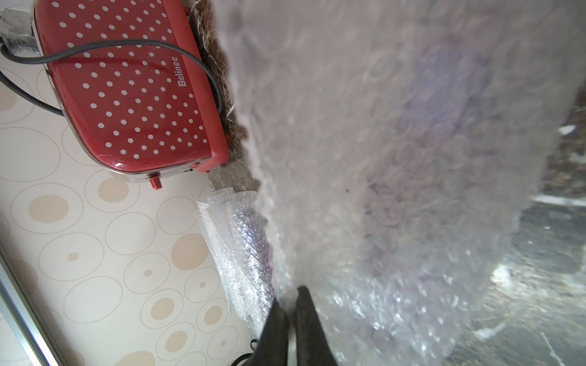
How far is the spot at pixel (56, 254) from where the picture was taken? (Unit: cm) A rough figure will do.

Around 46 cm.

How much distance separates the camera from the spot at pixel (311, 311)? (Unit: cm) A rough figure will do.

Around 8 cm.

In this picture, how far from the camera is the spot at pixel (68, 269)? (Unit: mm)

Around 470 mm.

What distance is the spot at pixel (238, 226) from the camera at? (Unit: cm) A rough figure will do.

Around 31 cm.

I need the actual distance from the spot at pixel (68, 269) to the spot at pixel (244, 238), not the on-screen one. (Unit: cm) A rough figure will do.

Around 48 cm.

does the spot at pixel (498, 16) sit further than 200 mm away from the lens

No.

